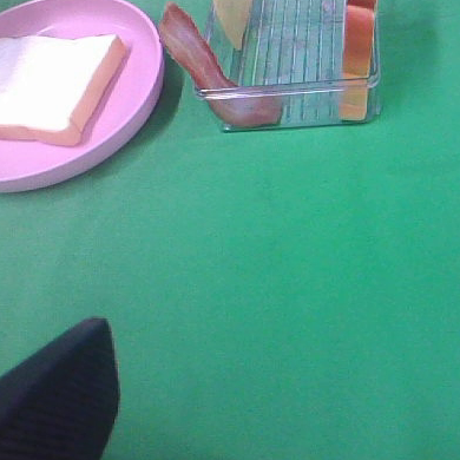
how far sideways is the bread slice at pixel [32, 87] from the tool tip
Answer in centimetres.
left 20.8
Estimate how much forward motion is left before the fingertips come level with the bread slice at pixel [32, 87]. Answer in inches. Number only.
13.8
